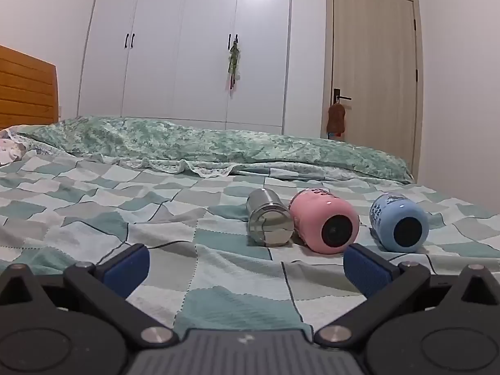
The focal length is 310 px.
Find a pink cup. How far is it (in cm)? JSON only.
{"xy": [326, 221], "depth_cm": 38.3}
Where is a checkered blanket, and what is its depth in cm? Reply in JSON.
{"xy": [34, 225], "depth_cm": 32.8}
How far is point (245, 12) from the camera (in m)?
2.203
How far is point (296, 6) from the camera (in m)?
2.207
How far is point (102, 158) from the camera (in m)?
0.970
